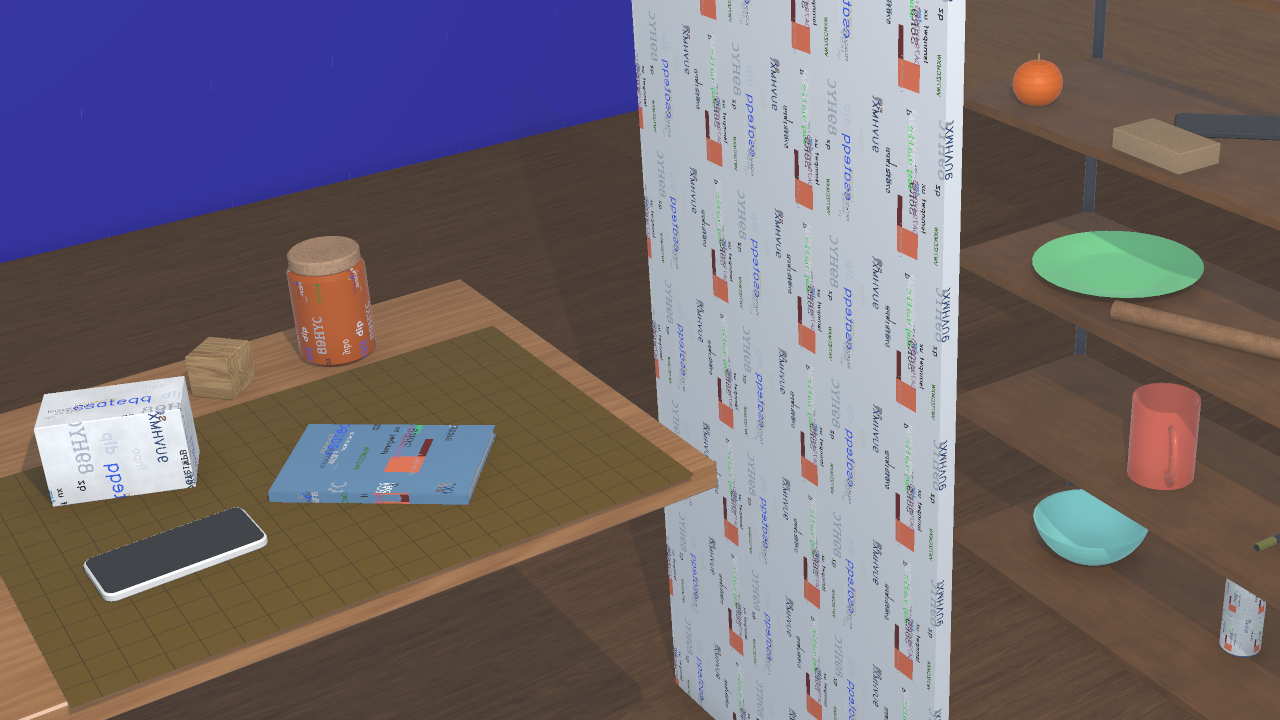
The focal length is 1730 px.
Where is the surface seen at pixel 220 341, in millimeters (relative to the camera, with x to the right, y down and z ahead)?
(-419, -18, 1725)

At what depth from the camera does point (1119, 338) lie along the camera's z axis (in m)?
2.17

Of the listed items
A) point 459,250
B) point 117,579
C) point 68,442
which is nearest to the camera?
point 117,579

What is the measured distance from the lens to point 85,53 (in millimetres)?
3806

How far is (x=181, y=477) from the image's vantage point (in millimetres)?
1549

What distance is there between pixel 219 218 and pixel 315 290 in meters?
2.44

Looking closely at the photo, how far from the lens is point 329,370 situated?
1755 millimetres

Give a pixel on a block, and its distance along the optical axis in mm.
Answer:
(220,368), 1693 mm

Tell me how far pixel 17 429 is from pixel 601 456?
1.917 feet

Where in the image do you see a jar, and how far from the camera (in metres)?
(330, 301), 1.722 metres

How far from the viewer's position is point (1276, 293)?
2.25 metres

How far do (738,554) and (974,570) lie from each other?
0.60 meters

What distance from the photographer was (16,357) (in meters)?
3.44

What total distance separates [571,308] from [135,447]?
198.5 centimetres

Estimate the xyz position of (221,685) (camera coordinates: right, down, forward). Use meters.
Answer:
(-0.589, 0.458, 2.429)

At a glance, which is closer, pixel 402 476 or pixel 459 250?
pixel 402 476

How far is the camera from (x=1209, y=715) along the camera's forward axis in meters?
2.22

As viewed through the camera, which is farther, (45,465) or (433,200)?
(433,200)

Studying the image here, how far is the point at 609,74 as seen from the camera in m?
4.48
